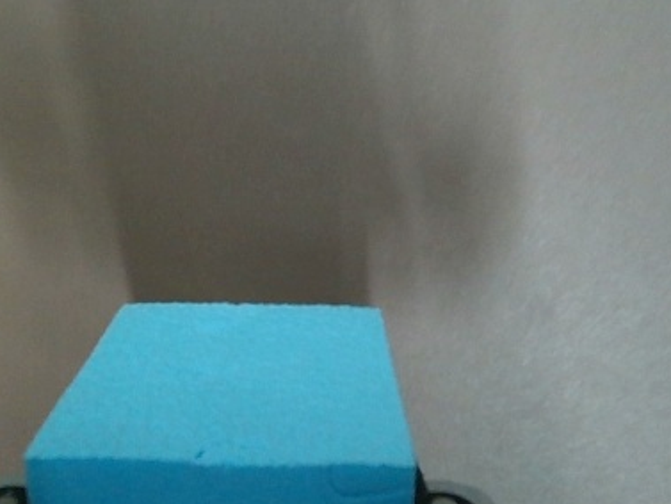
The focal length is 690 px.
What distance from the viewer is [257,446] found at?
0.347 feet

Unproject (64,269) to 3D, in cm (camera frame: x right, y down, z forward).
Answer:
(-8.1, 0.5, 20.2)

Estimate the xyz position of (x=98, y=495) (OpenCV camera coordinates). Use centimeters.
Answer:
(-3.6, 3.7, 10.4)

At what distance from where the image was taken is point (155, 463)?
0.102 metres

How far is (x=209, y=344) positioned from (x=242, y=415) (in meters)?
0.025

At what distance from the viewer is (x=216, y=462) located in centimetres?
10.2

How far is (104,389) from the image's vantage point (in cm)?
11.9

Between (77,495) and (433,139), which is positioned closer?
(77,495)

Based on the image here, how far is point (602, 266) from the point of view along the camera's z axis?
18.0cm

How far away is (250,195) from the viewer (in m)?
0.187

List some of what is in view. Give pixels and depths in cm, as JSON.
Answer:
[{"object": "light blue block", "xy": [221, 430], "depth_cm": 10.9}]

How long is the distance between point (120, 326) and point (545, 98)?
0.371 ft

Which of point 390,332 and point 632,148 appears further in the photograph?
point 390,332

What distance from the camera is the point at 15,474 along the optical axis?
0.742ft

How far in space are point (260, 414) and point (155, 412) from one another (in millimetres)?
17

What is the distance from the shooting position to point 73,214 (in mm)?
196

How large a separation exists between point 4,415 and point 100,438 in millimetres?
137

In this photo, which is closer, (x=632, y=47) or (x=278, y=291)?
(x=632, y=47)
